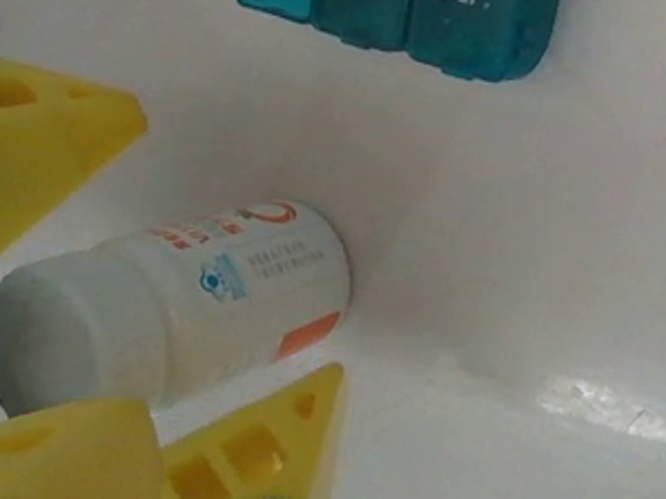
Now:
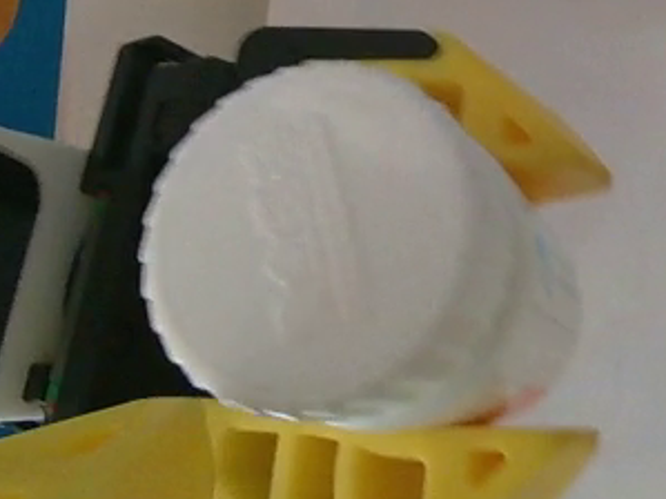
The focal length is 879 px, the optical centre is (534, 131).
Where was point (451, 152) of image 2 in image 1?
moved
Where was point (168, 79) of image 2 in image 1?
out of view
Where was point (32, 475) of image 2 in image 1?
on the gripper
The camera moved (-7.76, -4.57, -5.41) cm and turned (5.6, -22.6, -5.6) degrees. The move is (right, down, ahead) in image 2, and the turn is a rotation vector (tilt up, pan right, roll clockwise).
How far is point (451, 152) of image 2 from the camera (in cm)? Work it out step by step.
Same point in image 1: it moved, so can't triangulate
Depth by eye ~ 9.5 cm
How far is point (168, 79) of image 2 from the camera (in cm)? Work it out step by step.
Same point in image 1: out of view, so can't triangulate
Depth by eye ~ 17.1 cm
